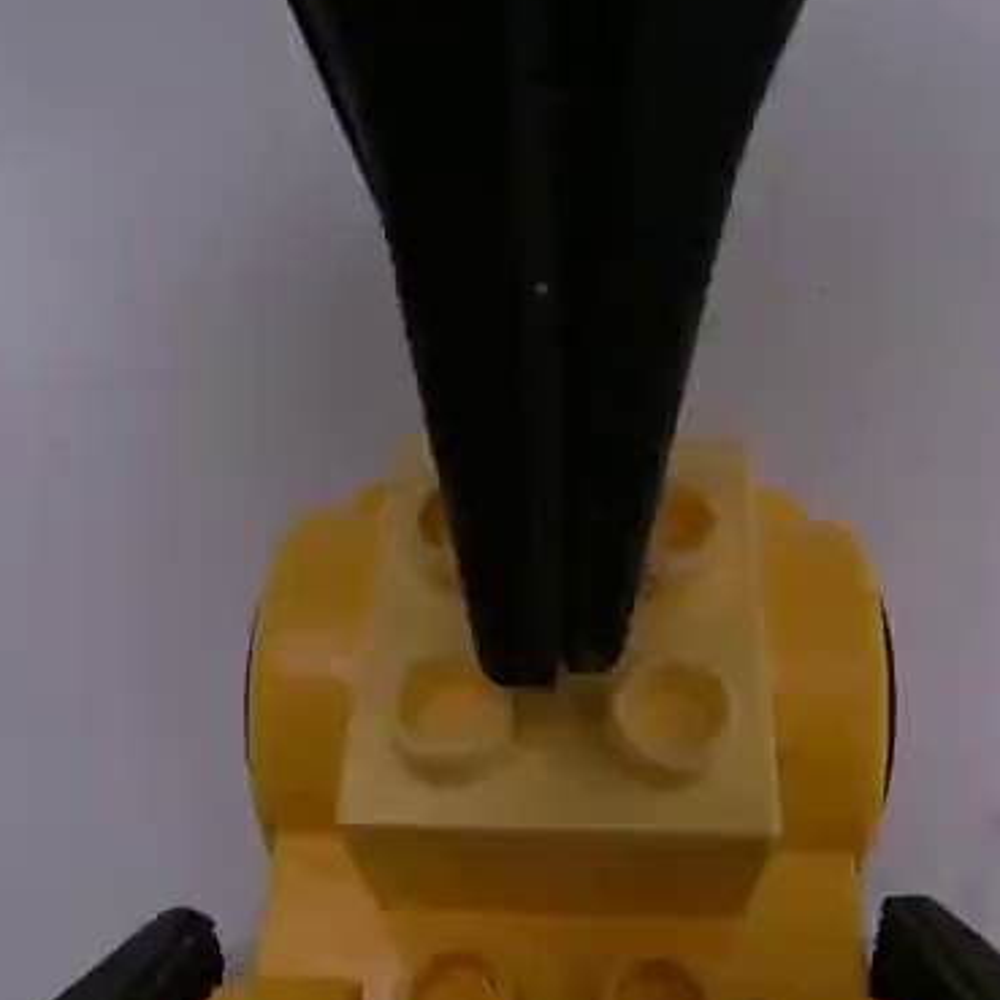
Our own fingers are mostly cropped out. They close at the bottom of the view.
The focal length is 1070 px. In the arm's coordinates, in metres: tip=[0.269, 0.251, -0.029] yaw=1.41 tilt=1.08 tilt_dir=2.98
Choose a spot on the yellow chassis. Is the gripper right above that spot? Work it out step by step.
Yellow chassis: pixel (565, 957)
Going straight down, the gripper lands at: (558, 965)
Gap right in the image ≈ 0.001 m
Gap up in the image ≈ -0.004 m
Image right, in the arm's axes = (cos(yaw), sin(yaw)) = (cos(1.41), sin(1.41)) = (0.160, 0.987)
Image up, in the arm's axes = (-sin(yaw), cos(yaw)) = (-0.987, 0.160)
Move = gap right * image right + gap up * image up = 0.001 * (0.160, 0.987) + (-0.004) * (-0.987, 0.160) = (0.004, 0.000) m
Target = tip + move = (0.269, 0.251) + (0.004, 0.000) = (0.273, 0.251) m
Length of the move = sqrt(0.004^2 + 0.000^2) = 0.004 m
Lined up (within 0.02 m)? 0.004 < 0.02, so yes
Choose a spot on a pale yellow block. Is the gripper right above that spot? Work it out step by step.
Pale yellow block: pixel (565, 768)
Going straight down, the gripper lands at: (558, 965)
Gap right in the image ≈ 0.001 m
Gap up in the image ≈ 0.004 m
Image right, in the arm's axes = (cos(yaw), sin(yaw)) = (cos(1.41), sin(1.41)) = (0.160, 0.987)
Image up, in the arm's axes = (-sin(yaw), cos(yaw)) = (-0.987, 0.160)
Move = gap right * image right + gap up * image up = 0.001 * (0.160, 0.987) + 0.004 * (-0.987, 0.160) = (-0.004, 0.002) m
Target = tip + move = (0.269, 0.251) + (-0.004, 0.002) = (0.265, 0.253) m
Length of the move = sqrt((-0.004)^2 + 0.002^2) = 0.004 m
Lined up (within 0.02 m)? 0.004 < 0.02, so yes
